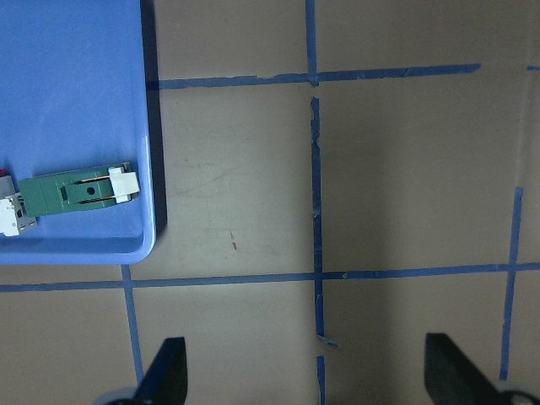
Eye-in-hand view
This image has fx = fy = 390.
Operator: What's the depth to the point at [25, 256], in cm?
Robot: 46.4 centimetres
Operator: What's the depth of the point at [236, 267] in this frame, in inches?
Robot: 19.2 inches
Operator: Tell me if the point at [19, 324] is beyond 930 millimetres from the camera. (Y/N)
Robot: N
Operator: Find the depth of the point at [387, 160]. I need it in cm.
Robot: 45.7 centimetres
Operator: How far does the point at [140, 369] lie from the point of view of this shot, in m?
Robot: 0.522 metres
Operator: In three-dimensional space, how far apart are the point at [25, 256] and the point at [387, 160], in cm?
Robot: 44.4 centimetres
